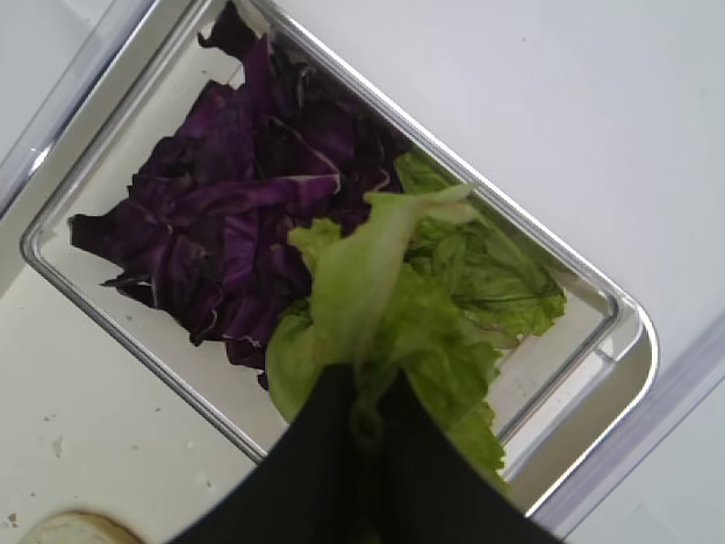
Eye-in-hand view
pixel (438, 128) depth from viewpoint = 246 millimeters
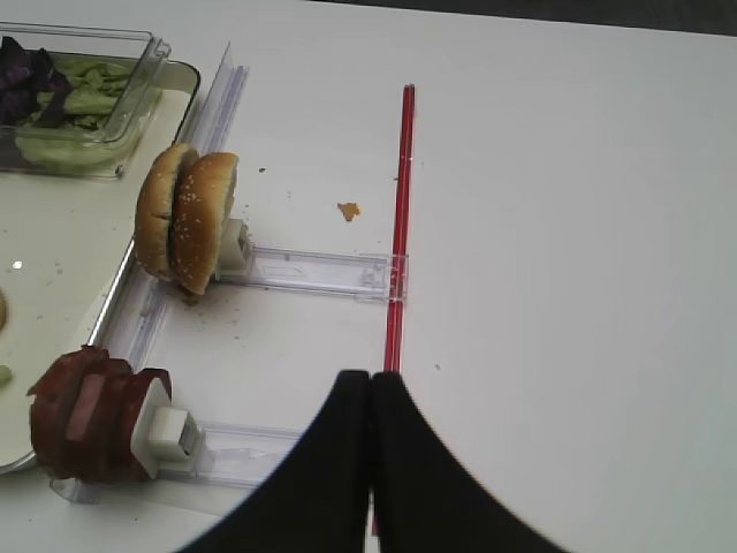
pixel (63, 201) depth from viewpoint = 437 millimeters
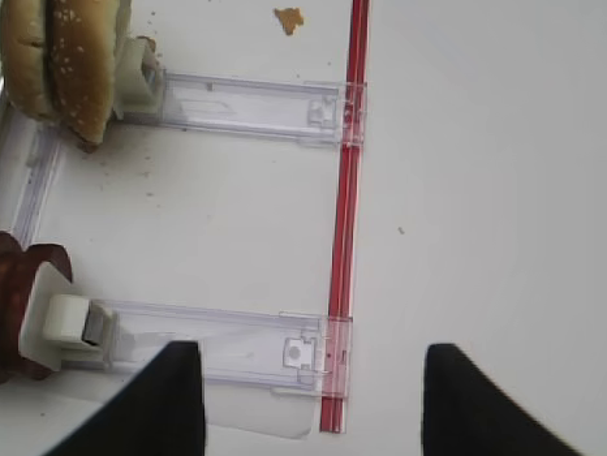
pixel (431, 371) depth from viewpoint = 109 millimeters
